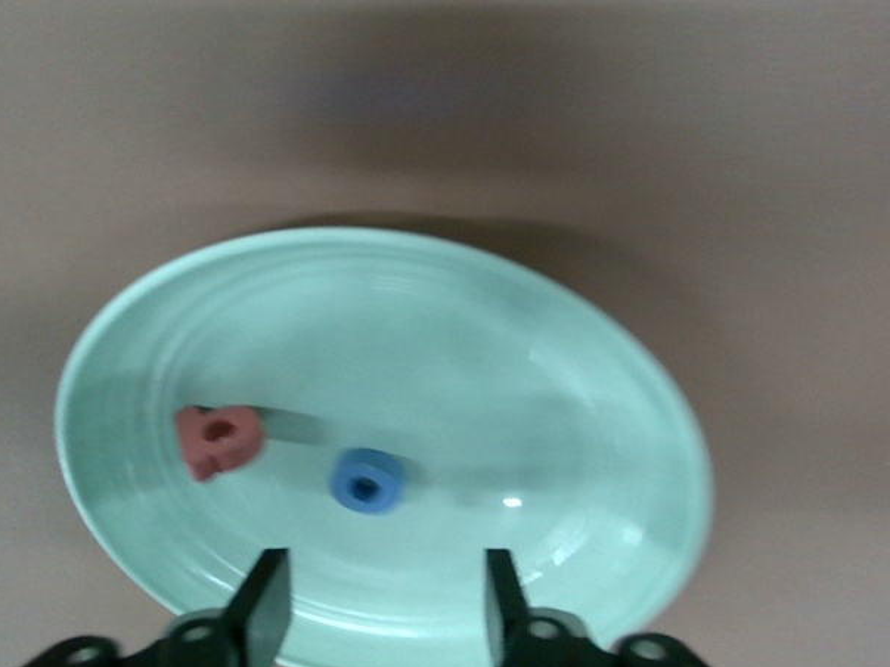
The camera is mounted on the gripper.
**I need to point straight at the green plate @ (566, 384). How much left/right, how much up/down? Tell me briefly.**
Adjust 53 mm right and 55 mm up.

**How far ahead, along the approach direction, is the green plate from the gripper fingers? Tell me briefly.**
The green plate is 9 mm ahead.

